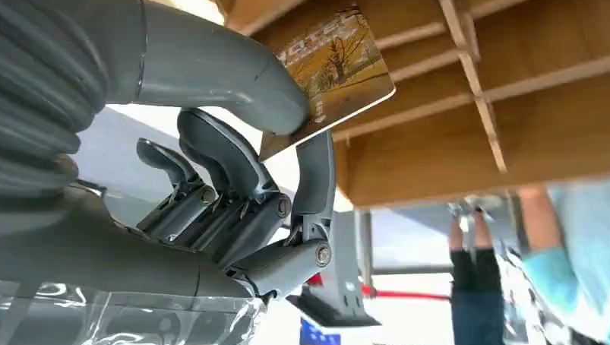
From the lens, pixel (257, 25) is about 6.4 in away.
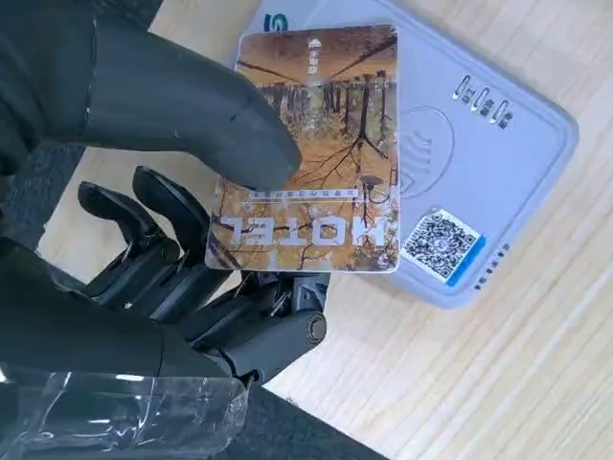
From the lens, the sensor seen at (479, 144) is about 6.2 in away.
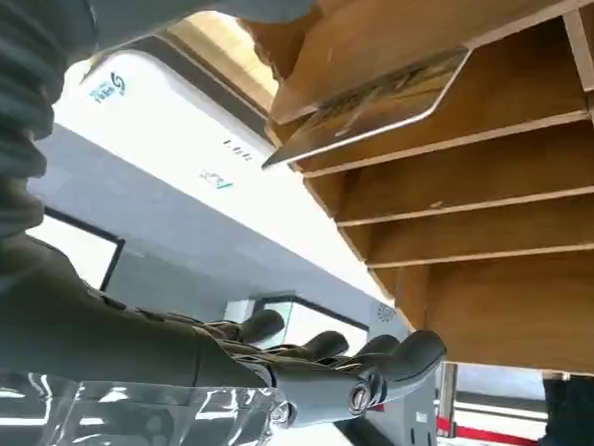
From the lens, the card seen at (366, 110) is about 4.8 in away.
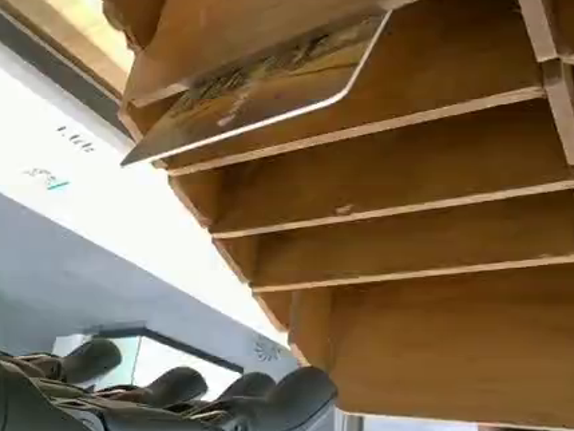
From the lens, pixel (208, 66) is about 6.1 in away.
